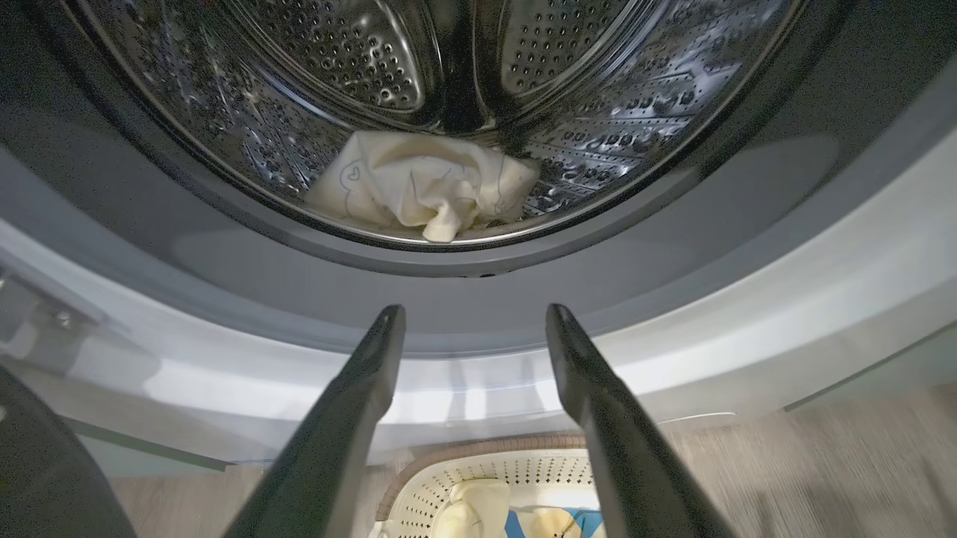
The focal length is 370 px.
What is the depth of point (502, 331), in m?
0.23
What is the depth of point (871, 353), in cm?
20.3
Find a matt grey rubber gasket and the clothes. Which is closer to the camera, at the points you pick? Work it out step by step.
Matt grey rubber gasket: pixel (112, 195), depth ~ 13.8 cm
Clothes: pixel (422, 190), depth ~ 26.2 cm
Comparison: 13.8 < 26.2
Closer: matt grey rubber gasket
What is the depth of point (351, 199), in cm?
26.1
